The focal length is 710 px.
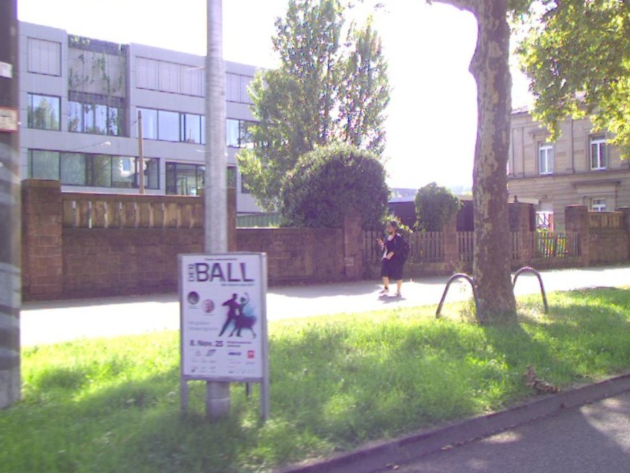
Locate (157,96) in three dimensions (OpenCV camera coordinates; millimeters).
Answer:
(-12399, -10598, 55452)

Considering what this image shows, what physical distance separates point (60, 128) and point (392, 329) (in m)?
46.0

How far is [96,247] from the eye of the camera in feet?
52.6

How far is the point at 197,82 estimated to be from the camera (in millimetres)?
58044

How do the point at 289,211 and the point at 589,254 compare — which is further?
the point at 589,254

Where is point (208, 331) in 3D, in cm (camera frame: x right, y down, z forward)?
(-142, 121, 947)

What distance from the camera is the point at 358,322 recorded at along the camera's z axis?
33.1 ft

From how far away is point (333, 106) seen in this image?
37061 millimetres

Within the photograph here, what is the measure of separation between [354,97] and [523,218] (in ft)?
40.9

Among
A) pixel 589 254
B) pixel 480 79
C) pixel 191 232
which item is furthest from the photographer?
pixel 589 254

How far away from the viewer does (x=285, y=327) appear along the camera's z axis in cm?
995

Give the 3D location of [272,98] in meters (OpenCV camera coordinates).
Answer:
(-2.20, -6.95, 37.27)

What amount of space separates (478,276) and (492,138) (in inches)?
81.9

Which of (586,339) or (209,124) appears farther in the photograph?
(586,339)

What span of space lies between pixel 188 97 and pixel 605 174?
31780 millimetres

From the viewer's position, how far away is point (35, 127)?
49049 mm

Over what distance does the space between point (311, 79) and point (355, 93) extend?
284 cm

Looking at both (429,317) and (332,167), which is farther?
(332,167)

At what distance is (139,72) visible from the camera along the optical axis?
179 ft

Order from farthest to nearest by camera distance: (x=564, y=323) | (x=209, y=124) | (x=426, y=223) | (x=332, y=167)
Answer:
(x=426, y=223), (x=332, y=167), (x=564, y=323), (x=209, y=124)

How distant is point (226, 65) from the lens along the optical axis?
208 inches

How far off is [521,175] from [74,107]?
31963 millimetres

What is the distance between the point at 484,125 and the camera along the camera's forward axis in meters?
11.3
